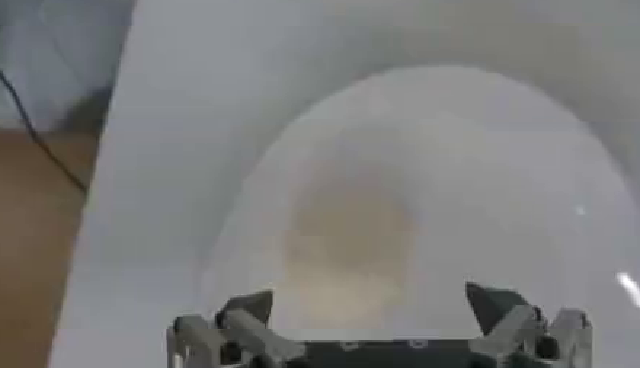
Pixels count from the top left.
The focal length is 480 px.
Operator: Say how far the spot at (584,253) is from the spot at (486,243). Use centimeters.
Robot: about 7.8 centimeters
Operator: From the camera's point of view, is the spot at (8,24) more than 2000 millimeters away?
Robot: nope
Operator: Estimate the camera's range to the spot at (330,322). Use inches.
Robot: about 12.3 inches
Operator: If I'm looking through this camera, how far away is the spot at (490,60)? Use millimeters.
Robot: about 338 millimeters
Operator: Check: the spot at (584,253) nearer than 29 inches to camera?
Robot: yep
